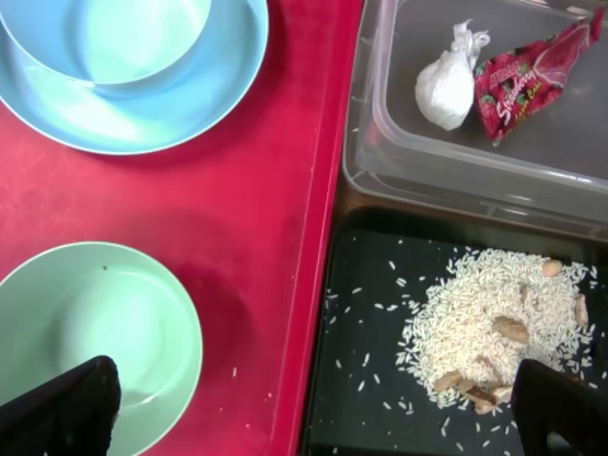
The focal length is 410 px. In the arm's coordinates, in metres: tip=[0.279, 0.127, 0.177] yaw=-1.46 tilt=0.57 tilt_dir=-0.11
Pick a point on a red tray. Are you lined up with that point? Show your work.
Red tray: pixel (219, 203)
Spot straight below the gripper: (276, 312)
Offset right in the image ≈ -0.040 m
Offset up in the image ≈ 0.073 m
Image right, in the arm's axes = (cos(yaw), sin(yaw)) = (cos(-1.46), sin(-1.46)) = (0.111, -0.994)
Image up, in the arm's axes = (-sin(yaw), cos(yaw)) = (0.994, 0.111)
Move = offset right * image right + offset up * image up = -0.040 * (0.111, -0.994) + 0.073 * (0.994, 0.111) = (0.068, 0.048) m
New position = tip + move = (0.279, 0.127) + (0.068, 0.048) = (0.347, 0.175) m
Length of the move = sqrt(0.068^2 + 0.048^2) = 0.083 m
Lined up (within 0.02 m)? 0.083 >= 0.02, so no
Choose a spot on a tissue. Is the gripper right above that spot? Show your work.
Tissue: pixel (443, 88)
Spot straight below the gripper: (276, 312)
Offset right in the image ≈ 0.103 m
Offset up in the image ≈ 0.147 m
Image right, in the arm's axes = (cos(yaw), sin(yaw)) = (cos(-1.46), sin(-1.46)) = (0.111, -0.994)
Image up, in the arm's axes = (-sin(yaw), cos(yaw)) = (0.994, 0.111)
Move = offset right * image right + offset up * image up = 0.103 * (0.111, -0.994) + 0.147 * (0.994, 0.111) = (0.158, -0.086) m
New position = tip + move = (0.279, 0.127) + (0.158, -0.086) = (0.437, 0.041) m
Length of the move = sqrt(0.158^2 + (-0.086)^2) = 0.180 m
Lined up (within 0.02 m)? 0.180 >= 0.02, so no
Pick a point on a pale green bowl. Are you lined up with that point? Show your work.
Pale green bowl: pixel (93, 302)
Spot straight below the gripper: (276, 312)
Offset right in the image ≈ -0.117 m
Offset up in the image ≈ 0.006 m
Image right, in the arm's axes = (cos(yaw), sin(yaw)) = (cos(-1.46), sin(-1.46)) = (0.111, -0.994)
Image up, in the arm's axes = (-sin(yaw), cos(yaw)) = (0.994, 0.111)
Move = offset right * image right + offset up * image up = -0.117 * (0.111, -0.994) + 0.006 * (0.994, 0.111) = (-0.007, 0.117) m
New position = tip + move = (0.279, 0.127) + (-0.007, 0.117) = (0.272, 0.244) m
Length of the move = sqrt((-0.007)^2 + 0.117^2) = 0.117 m
Lined up (within 0.02 m)? 0.117 >= 0.02, so no
